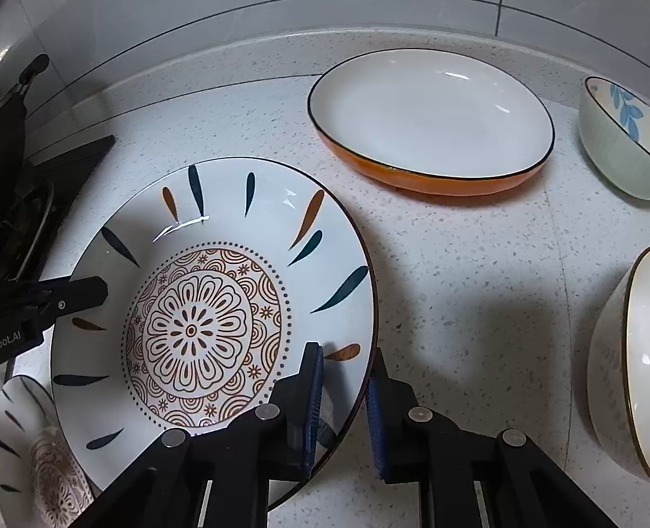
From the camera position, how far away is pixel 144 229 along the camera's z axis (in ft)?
0.579

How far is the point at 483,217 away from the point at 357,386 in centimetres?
14.5

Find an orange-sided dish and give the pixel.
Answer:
[430, 119]

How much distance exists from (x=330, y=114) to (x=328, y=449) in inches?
8.41

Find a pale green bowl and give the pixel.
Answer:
[633,139]

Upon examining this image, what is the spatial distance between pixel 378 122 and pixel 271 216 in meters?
0.133

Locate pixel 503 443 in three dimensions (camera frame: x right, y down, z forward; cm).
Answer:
(4.4, 4.4, 5.7)

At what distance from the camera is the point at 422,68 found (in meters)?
0.250

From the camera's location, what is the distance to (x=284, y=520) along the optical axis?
0.112 meters

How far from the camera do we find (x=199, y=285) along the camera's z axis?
0.174m

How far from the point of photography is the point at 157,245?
182mm

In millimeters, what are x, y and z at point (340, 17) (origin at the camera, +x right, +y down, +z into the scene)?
(14, -296, 280)

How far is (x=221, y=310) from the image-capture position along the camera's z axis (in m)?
0.164

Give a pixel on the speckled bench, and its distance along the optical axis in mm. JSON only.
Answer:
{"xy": [463, 284], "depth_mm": 163}

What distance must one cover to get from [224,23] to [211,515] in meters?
0.447

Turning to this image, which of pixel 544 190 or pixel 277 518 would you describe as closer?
pixel 277 518

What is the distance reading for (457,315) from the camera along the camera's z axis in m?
0.155

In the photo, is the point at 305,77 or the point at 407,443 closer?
the point at 407,443

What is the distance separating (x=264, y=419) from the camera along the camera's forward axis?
0.243 ft

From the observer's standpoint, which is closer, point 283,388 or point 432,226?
point 283,388
